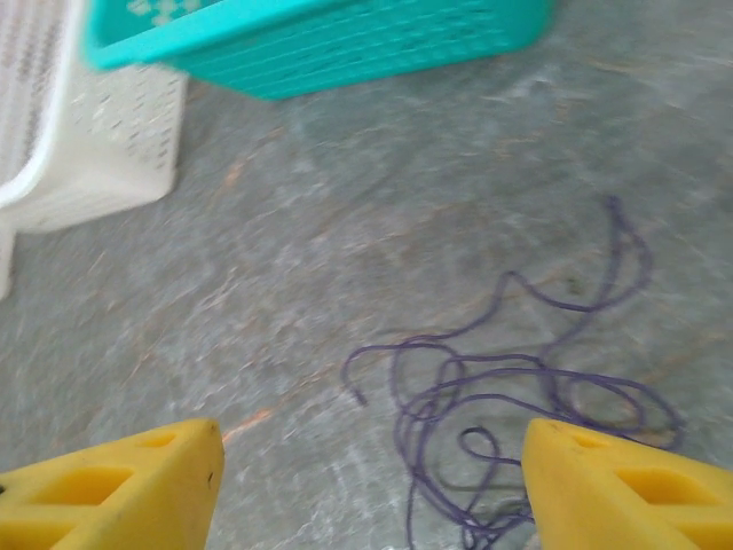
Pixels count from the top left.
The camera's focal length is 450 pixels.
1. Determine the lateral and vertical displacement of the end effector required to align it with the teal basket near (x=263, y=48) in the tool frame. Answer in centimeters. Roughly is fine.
5 centimeters to the left, 8 centimeters up
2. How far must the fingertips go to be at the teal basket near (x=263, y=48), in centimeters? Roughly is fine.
20 centimeters
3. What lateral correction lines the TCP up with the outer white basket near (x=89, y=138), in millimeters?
172 millimeters to the left
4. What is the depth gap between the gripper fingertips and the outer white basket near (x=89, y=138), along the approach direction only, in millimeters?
210 millimeters
